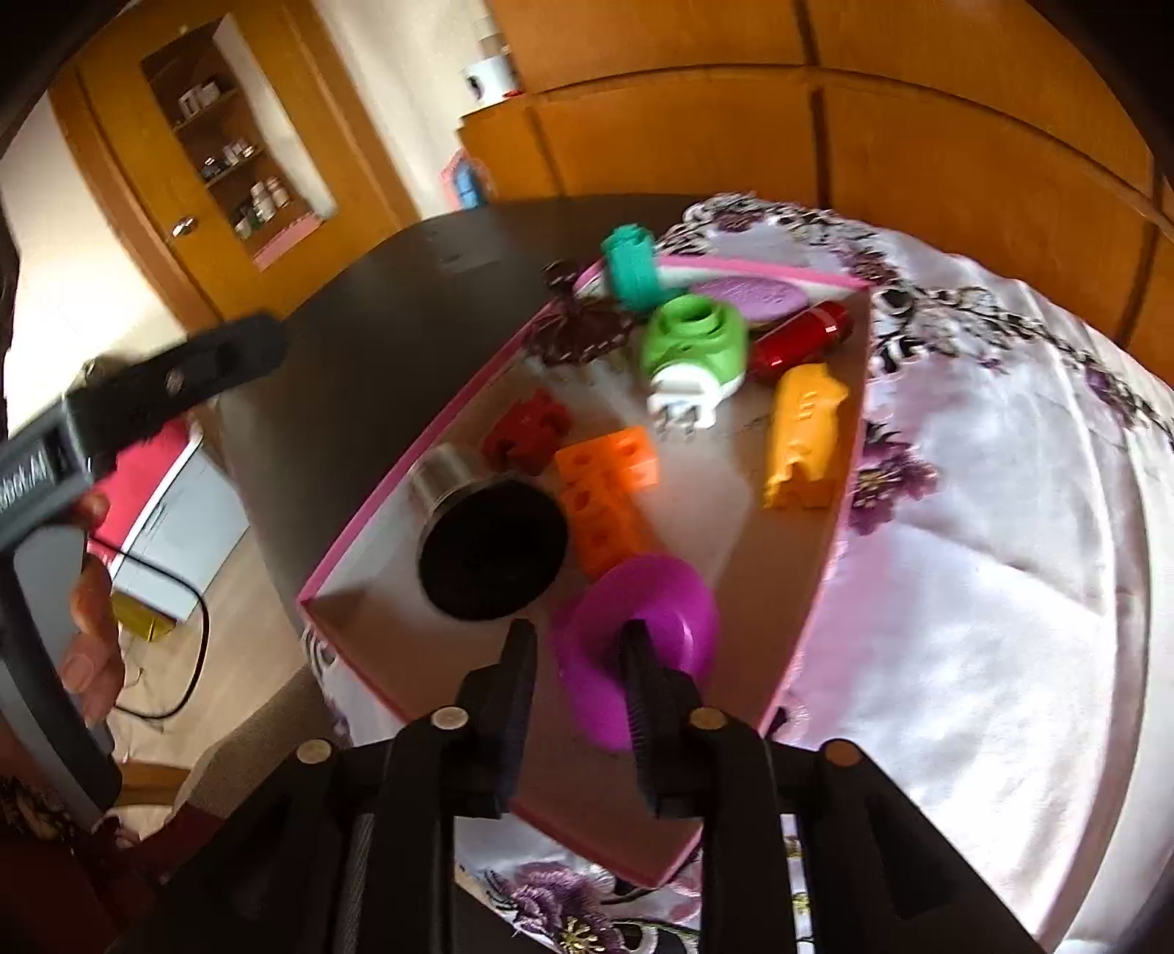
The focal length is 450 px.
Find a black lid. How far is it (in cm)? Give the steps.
Location: (492, 544)
Endpoints: (418, 570), (568, 527)
Span in pixels = √((568 − 418)² + (570 − 527)²) = 156 px
True span ≈ 5.9 cm
Distance from the camera = focal length × true span ÷ span in pixels = 450 × 5.9 ÷ 156 = 17.0 cm
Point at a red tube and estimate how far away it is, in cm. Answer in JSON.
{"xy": [804, 342], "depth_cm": 19.5}
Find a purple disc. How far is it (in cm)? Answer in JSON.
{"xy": [675, 612], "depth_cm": 12.2}
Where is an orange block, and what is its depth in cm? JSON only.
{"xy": [606, 500], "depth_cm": 17.1}
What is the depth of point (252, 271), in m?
1.102
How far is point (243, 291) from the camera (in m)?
1.113
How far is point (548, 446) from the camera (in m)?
0.218
